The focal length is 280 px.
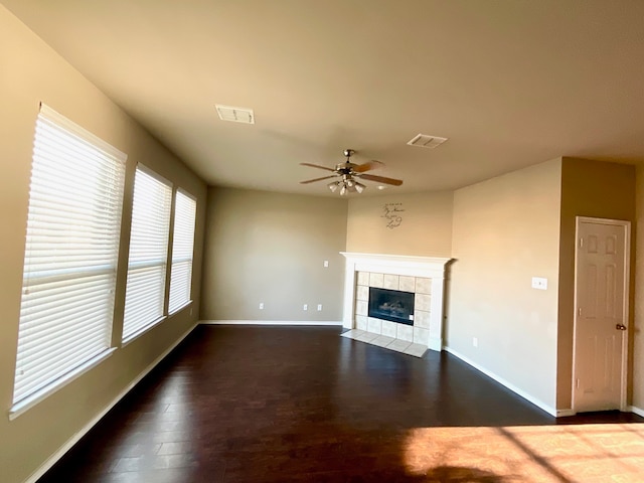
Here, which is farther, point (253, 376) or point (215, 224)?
point (215, 224)

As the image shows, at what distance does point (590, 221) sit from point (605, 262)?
49cm

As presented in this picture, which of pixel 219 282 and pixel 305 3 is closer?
pixel 305 3

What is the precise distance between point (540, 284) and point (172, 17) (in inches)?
156

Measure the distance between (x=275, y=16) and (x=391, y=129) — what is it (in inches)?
57.8

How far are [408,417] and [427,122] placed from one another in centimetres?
273

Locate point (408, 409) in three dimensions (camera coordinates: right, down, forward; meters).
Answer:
(0.87, 1.70, 2.86)

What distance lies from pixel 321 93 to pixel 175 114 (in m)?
1.39

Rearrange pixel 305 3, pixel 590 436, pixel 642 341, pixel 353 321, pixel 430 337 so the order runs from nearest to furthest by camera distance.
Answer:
1. pixel 305 3
2. pixel 590 436
3. pixel 642 341
4. pixel 430 337
5. pixel 353 321

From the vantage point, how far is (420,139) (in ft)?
9.01

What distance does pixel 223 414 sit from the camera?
2.60 metres

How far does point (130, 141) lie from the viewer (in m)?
2.64

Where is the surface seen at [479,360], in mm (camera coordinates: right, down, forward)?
(2223, 1683, 3969)

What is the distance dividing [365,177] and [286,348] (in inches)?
116

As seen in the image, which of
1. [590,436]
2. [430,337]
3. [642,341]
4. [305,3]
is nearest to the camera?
[305,3]

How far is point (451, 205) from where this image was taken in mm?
4805

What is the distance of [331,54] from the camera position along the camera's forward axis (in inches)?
63.4

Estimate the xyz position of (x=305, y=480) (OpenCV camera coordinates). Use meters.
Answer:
(-0.11, 1.60, 1.89)

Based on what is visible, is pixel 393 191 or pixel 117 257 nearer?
pixel 117 257

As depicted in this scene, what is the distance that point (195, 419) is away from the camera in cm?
250

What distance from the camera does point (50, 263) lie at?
1.85 metres

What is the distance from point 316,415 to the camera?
2654 mm

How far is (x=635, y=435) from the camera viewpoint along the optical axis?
262cm
